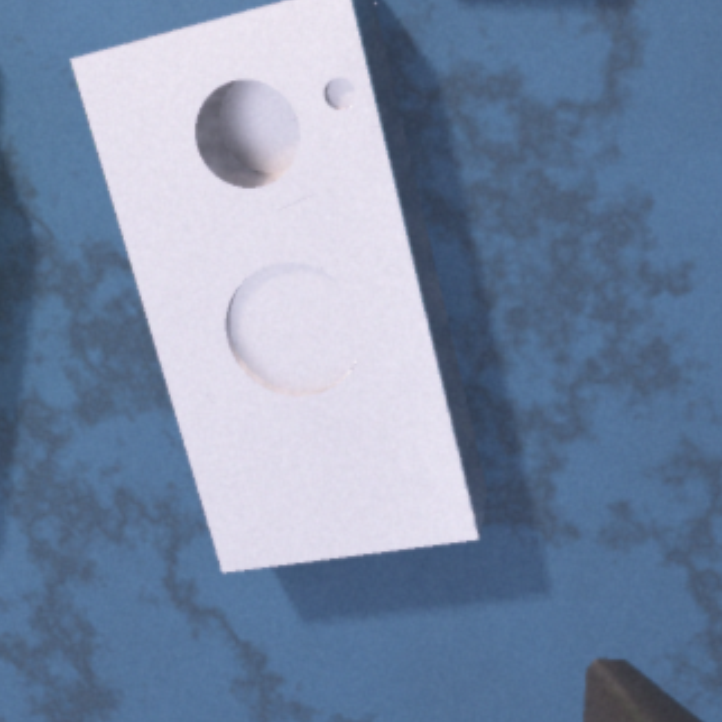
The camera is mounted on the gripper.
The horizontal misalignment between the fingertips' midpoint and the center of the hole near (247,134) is 3 inches.
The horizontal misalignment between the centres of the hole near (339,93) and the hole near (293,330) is 3 inches.
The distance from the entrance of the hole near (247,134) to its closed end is 1 inch.
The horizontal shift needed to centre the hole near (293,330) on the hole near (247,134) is 3 inches.
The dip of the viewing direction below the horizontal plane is 69 deg.
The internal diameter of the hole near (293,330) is 2 inches.
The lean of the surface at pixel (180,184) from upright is 90 deg.
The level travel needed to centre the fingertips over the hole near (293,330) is 3 inches.
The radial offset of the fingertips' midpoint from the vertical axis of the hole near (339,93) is 2 inches.
